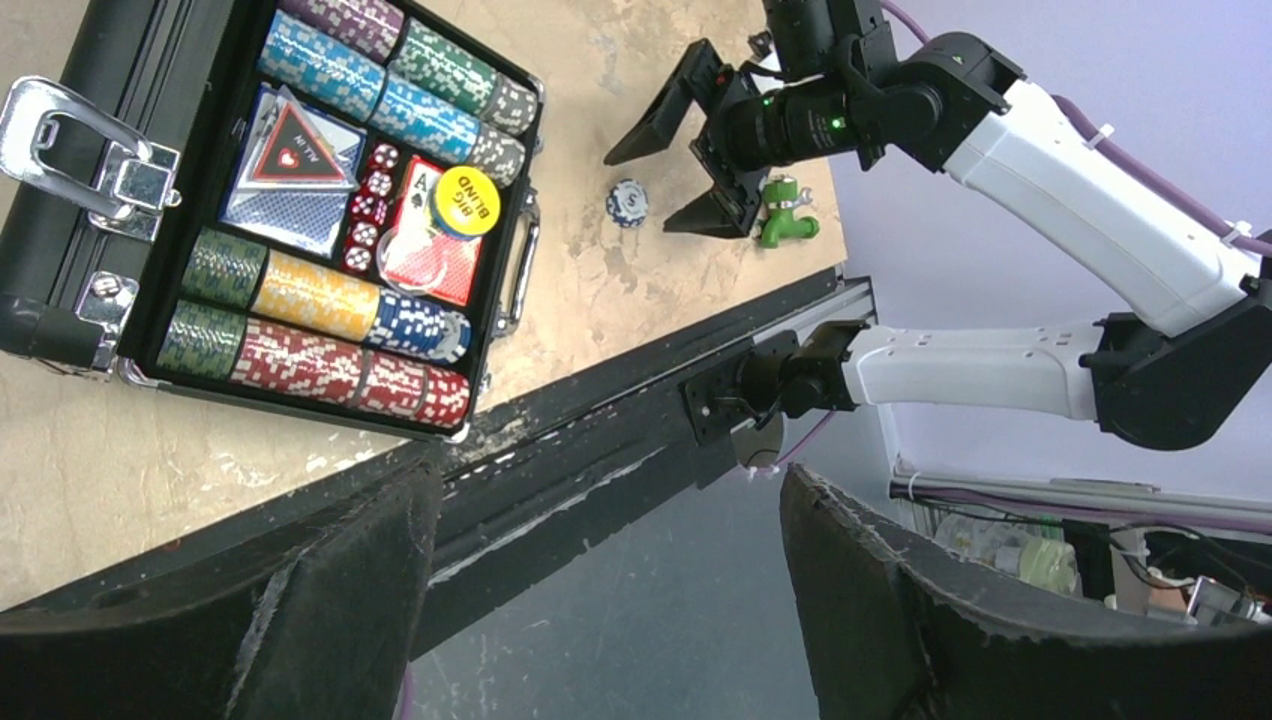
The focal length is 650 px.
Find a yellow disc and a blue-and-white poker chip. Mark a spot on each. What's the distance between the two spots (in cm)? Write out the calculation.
Yellow disc: pixel (465, 194), depth ≈ 46.6 cm
Blue-and-white poker chip: pixel (629, 201), depth ≈ 60.5 cm
Offset in the image plane ≈ 11.9 cm
Depth offset = 60.5 - 46.6 = 13.9 cm
Distance = √(offset in the image plane² + depth offset²) = √(11.9² + 13.9²) = 18.3 cm
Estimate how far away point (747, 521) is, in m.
0.714
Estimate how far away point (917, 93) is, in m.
0.390
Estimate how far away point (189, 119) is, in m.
0.186
